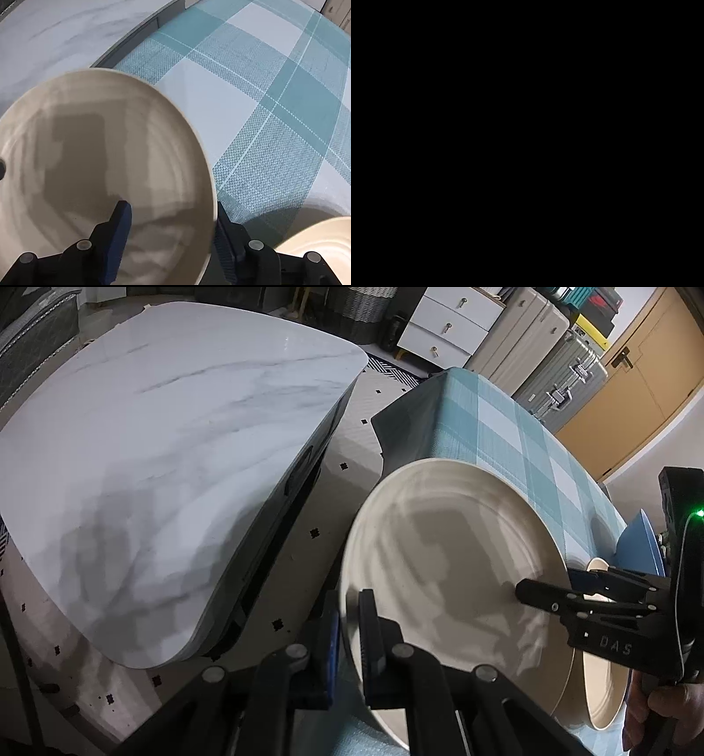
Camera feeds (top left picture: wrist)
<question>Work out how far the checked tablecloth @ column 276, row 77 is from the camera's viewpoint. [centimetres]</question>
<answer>16.7 centimetres</answer>
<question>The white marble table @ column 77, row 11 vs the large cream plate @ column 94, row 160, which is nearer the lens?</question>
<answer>the large cream plate</answer>
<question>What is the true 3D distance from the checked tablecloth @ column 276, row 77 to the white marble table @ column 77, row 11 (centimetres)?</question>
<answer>43.2 centimetres</answer>
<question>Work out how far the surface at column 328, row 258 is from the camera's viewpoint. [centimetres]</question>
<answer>11.2 centimetres</answer>
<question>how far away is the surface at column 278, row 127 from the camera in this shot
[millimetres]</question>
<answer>151 millimetres</answer>
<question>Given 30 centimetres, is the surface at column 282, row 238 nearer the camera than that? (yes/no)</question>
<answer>yes</answer>
